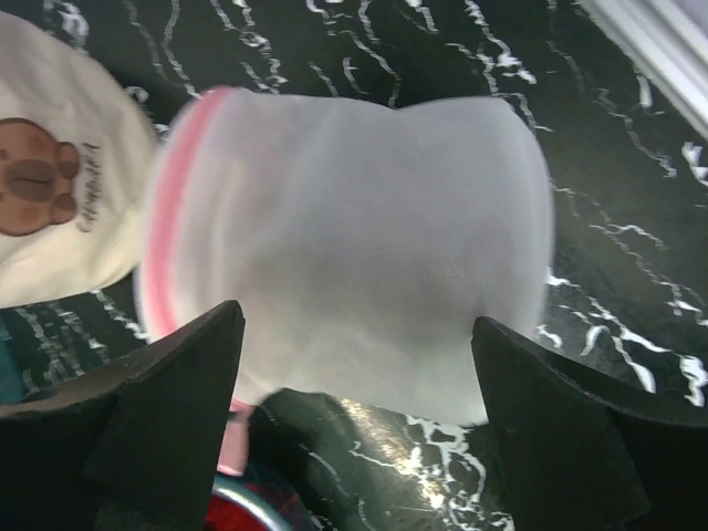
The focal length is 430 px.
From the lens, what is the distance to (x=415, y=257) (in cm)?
16.3

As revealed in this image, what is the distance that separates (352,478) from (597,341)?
0.658 ft

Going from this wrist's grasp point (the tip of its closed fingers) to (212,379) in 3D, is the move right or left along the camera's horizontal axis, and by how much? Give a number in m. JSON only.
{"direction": "left", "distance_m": 0.040}

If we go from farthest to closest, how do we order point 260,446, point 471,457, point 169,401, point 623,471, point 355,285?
point 260,446 > point 471,457 > point 355,285 > point 169,401 > point 623,471

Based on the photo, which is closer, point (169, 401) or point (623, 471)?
point (623, 471)

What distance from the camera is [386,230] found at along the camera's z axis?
0.542 feet

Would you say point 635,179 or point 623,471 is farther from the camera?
point 635,179

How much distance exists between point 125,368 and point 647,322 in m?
0.297

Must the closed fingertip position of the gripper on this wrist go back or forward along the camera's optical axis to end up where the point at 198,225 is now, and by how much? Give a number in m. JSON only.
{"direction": "forward", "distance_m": 0.027}

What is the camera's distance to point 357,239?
0.166 m

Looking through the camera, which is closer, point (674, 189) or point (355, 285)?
point (355, 285)

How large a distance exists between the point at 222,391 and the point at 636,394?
0.352 ft

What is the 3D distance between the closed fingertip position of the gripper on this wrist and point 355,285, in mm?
22

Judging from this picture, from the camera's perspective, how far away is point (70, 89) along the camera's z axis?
0.259 meters

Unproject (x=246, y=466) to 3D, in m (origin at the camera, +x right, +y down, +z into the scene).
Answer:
(-0.077, 0.135, 0.297)

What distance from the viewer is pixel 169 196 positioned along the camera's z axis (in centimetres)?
17.4

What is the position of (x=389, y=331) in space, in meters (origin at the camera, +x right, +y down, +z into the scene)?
(0.012, 0.023, 0.167)

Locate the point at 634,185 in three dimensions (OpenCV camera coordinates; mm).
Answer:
(171, -53, 266)

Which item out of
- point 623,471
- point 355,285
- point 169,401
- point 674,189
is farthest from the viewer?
point 674,189

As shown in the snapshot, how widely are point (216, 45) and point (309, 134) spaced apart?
0.179 m

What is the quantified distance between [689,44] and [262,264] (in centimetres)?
27.9

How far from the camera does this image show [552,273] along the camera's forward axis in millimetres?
281

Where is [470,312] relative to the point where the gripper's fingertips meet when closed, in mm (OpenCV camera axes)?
(44, -4, 12)

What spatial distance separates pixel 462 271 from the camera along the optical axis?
161 mm

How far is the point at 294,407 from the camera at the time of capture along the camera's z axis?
1.072 feet

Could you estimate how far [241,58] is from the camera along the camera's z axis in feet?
0.987

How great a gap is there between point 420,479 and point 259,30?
0.339 metres
